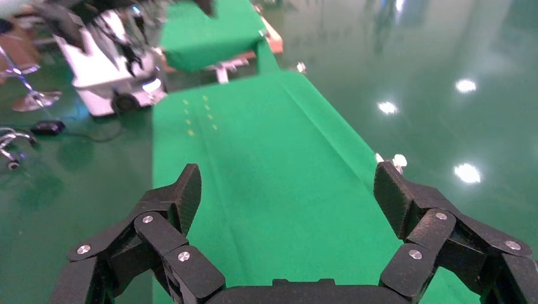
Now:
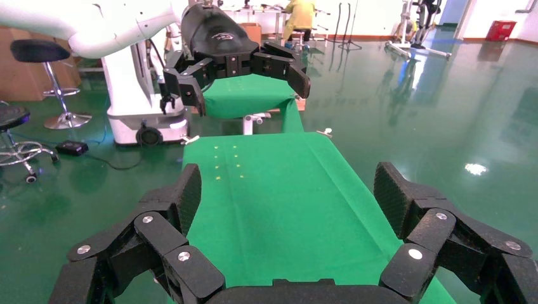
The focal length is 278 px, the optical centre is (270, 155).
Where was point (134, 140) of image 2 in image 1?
[109, 109]
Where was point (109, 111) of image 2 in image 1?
[75, 83]
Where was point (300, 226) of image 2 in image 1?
[279, 169]
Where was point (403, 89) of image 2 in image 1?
[387, 12]
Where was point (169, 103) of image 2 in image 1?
[136, 64]
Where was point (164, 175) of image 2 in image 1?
[147, 140]
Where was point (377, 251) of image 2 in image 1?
[358, 181]
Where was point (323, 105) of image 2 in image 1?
[305, 43]
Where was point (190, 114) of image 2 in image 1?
[163, 74]
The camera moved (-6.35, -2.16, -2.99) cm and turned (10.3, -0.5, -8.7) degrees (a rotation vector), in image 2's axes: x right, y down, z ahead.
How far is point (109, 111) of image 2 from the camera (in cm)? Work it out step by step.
In image 1: (75, 83)
Lens distortion: small
Without the rotation = (75, 83) rotated by (-10.3, 0.5, 8.7) degrees = (95, 108)
Disparity in x = 95 - 109 = -14 px
Pixels from centre = 95 - 270 = -175 px
Depth = (focal length * move right - pixels from centre * move ahead) / disparity = (278 * (-6.35) - (-175) * (-2.99)) / (-14) = (-1765.3 - 523.25) / (-14) = -2288.55 / (-14) = 163.5 cm
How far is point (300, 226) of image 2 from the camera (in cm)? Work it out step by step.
In image 1: (279, 169)
Lens distortion: small
Without the rotation = (279, 169) rotated by (-10.3, 0.5, 8.7) degrees = (276, 221)
Disparity in x = 276 - 300 = -24 px
Pixels from centre = 276 - 270 = 6 px
Depth = (focal length * move right - pixels from centre * move ahead) / disparity = (278 * (-6.35) - 6 * (-2.99)) / (-24) = (-1765.3 - (-17.94)) / (-24) = -1747.36 / (-24) = 72.8 cm
